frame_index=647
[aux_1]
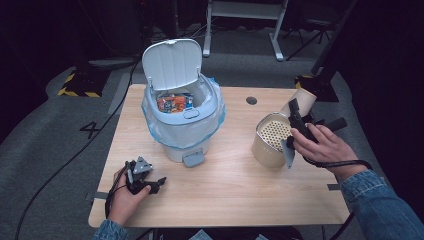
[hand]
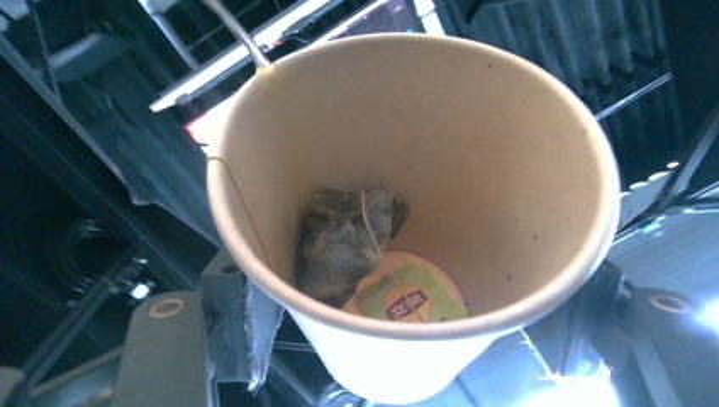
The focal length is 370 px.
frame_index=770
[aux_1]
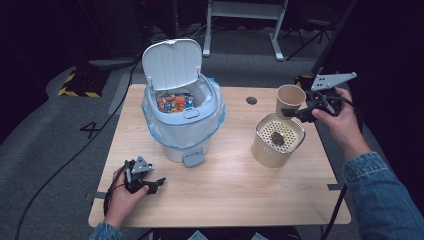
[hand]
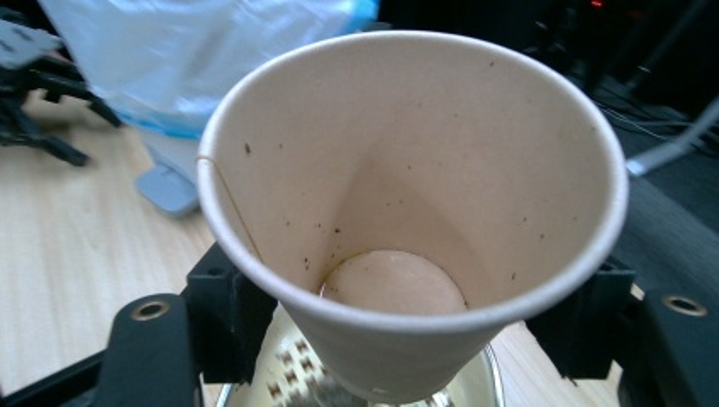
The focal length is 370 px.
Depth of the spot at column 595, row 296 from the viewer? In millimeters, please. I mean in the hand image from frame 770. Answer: 68 mm
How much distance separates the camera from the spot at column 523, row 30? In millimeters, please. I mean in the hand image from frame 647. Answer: 2046 mm
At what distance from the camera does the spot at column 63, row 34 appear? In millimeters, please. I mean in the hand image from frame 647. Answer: 1593 mm
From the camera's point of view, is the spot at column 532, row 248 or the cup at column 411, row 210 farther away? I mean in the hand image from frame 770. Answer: the cup at column 411, row 210
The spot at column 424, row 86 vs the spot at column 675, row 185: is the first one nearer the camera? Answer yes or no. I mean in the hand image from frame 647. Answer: yes
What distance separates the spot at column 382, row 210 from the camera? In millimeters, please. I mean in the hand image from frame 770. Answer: 145 mm
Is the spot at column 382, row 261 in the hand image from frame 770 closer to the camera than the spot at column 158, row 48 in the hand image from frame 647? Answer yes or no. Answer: yes
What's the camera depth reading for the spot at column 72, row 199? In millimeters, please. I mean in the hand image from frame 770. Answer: 391 mm
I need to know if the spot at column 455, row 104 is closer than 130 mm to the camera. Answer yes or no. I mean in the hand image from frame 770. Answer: yes
